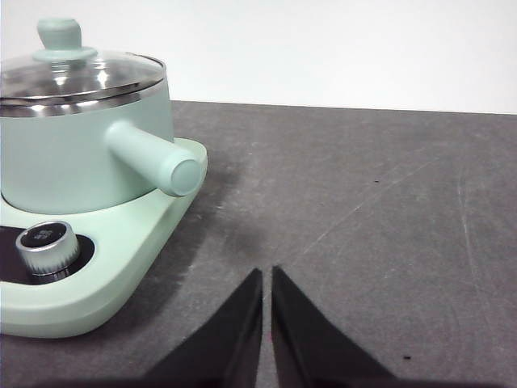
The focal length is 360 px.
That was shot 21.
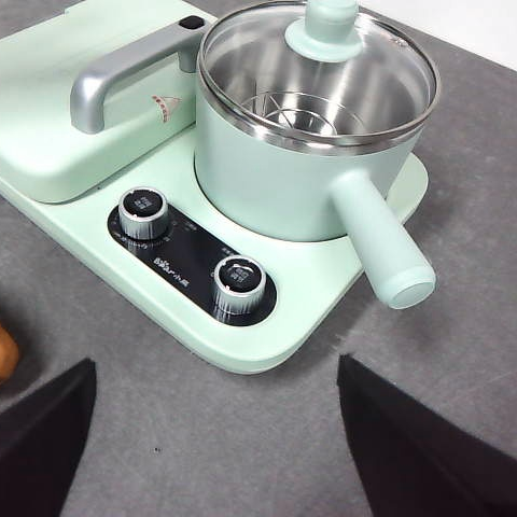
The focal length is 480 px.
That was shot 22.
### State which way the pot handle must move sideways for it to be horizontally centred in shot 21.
right

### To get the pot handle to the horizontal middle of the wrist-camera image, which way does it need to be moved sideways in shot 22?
left

